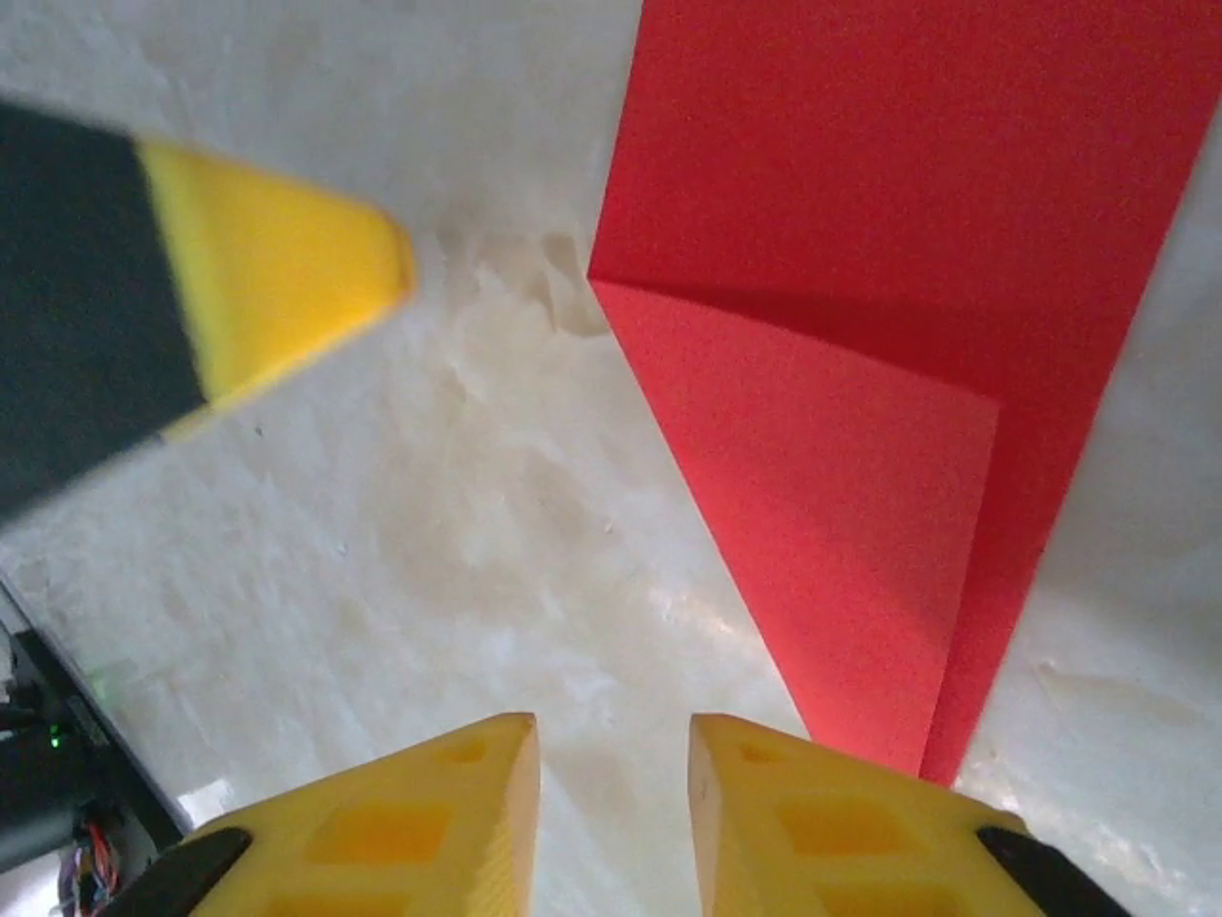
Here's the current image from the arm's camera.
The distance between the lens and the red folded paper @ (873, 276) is 124 mm.
